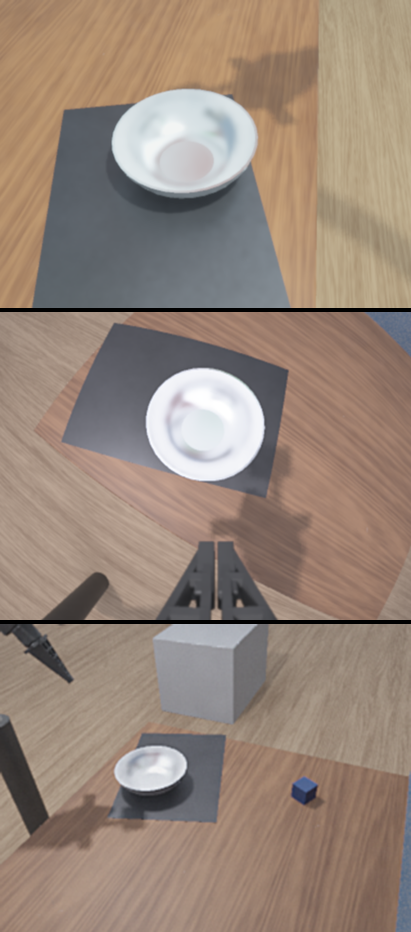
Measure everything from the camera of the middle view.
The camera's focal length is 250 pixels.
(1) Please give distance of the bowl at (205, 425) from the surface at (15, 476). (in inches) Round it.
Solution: 40 in
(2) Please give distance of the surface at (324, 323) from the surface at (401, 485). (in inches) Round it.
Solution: 16 in
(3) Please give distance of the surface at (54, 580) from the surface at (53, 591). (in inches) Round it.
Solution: 2 in
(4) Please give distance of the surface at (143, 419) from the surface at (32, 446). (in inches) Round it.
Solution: 34 in
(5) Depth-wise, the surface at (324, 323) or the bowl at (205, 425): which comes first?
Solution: the bowl at (205, 425)
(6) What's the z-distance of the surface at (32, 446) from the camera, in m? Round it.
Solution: 0.93 m
